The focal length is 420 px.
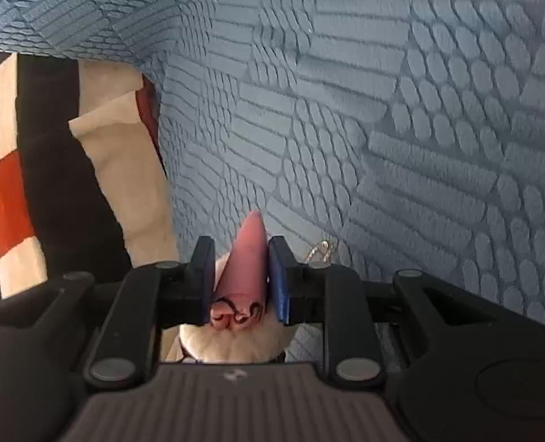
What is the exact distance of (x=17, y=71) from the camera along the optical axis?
34.4 cm

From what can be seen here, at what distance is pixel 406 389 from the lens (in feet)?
0.184

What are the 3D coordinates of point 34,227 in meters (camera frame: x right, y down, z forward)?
(-0.213, 0.012, 0.334)

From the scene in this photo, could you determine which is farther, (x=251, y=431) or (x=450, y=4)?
(x=450, y=4)

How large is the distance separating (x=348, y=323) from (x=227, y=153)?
8.60 inches

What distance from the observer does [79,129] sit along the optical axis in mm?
342

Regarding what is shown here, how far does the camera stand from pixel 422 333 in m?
0.071

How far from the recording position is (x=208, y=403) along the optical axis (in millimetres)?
54

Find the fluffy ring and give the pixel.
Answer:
(231, 344)

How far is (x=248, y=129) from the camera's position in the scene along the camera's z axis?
0.843 ft

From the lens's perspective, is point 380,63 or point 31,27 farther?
point 31,27

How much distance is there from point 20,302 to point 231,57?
0.227 metres

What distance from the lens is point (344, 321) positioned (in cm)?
7.7

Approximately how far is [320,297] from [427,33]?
0.388 ft

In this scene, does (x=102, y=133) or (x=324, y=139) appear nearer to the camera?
(x=324, y=139)

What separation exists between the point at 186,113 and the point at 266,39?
115 mm

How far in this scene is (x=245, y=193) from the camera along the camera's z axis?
270 mm

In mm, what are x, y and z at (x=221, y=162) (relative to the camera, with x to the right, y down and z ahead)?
(-35, -41, 287)
